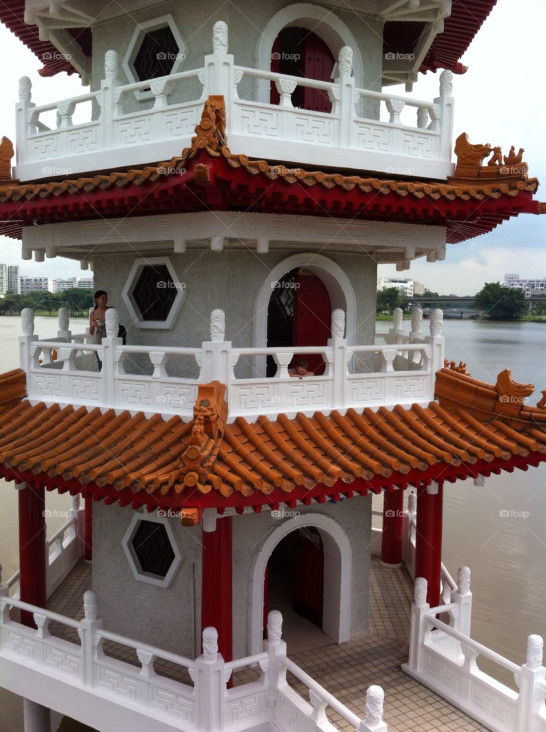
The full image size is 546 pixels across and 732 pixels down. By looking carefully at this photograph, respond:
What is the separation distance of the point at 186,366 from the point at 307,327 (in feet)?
6.31

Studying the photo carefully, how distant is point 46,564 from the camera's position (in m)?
8.74

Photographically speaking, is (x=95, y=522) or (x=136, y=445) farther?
(x=95, y=522)

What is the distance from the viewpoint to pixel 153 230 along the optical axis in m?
6.89

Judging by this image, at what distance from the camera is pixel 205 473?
4895mm

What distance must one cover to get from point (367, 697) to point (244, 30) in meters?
7.90

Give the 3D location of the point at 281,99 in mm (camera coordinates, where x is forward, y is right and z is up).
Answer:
(6609, 101, 3145)

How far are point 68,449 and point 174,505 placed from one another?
190 centimetres

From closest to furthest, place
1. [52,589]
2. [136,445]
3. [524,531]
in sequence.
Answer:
1. [136,445]
2. [52,589]
3. [524,531]

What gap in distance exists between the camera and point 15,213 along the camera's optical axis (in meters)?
6.82

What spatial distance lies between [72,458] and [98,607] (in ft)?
12.2

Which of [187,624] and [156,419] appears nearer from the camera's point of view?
[156,419]

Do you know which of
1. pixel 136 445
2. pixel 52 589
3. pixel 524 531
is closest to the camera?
pixel 136 445

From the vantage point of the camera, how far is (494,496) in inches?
974

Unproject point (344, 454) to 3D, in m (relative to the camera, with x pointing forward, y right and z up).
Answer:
(6.11, 0.78, -0.96)

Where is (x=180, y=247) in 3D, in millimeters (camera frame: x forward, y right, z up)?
(6668, -1104, 1414)

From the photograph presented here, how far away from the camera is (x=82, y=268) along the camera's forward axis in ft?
35.9

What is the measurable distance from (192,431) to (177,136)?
3.54 m

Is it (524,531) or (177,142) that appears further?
(524,531)

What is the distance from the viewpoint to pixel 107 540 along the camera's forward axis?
27.3ft

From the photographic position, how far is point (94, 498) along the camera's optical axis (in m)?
5.98

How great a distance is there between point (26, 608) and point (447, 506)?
19.7 m

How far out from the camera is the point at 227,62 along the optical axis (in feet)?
20.4
